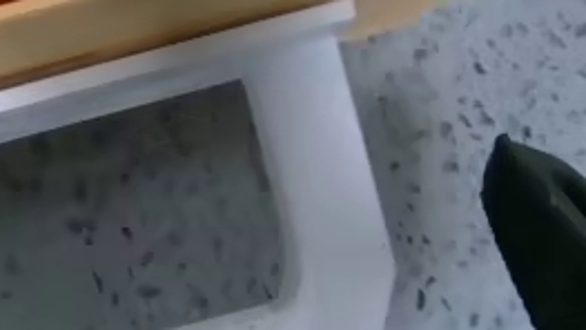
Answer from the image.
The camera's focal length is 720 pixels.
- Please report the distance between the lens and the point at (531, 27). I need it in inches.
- 6.8 in.
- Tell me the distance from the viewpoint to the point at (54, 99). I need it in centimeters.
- 10.3 cm.
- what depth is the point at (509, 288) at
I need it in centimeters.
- 16.8 cm.
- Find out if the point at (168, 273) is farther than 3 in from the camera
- Yes.
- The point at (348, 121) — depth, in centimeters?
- 12.0 cm.
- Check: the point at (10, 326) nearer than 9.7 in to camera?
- Yes.
